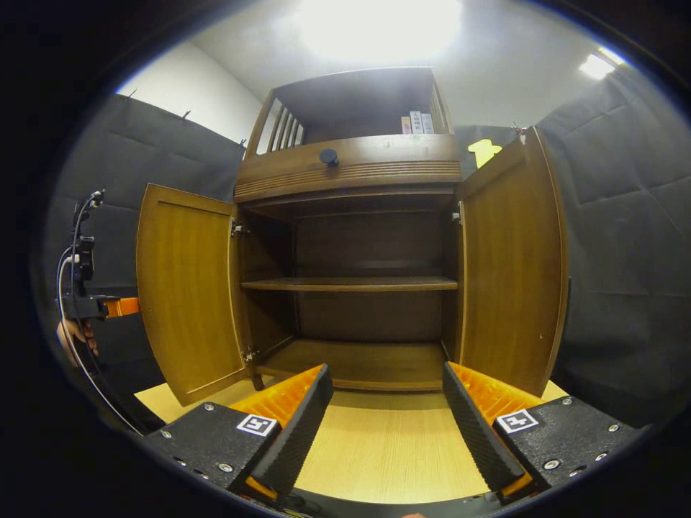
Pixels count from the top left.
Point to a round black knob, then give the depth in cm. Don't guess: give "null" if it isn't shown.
(329, 155), 43cm

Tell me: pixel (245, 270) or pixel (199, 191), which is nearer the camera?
Pixel (245, 270)

